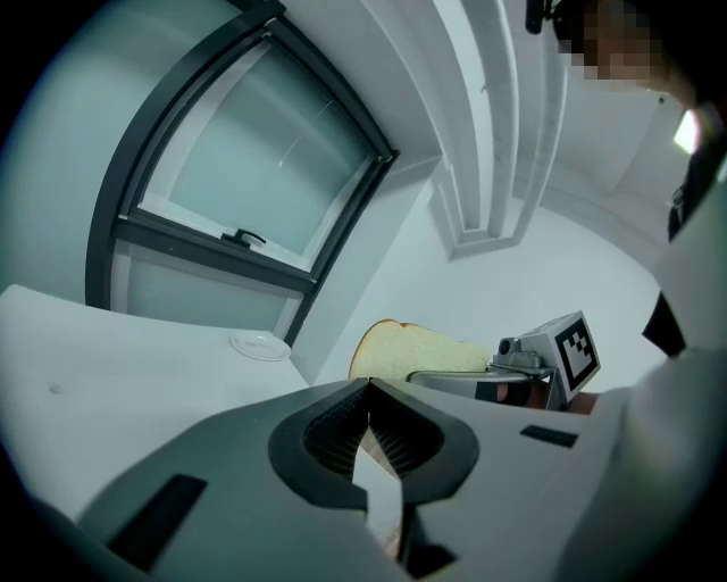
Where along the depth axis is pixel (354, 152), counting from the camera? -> 0.718 metres
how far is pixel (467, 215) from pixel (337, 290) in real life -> 1.314 metres
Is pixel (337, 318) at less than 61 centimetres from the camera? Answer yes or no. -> No
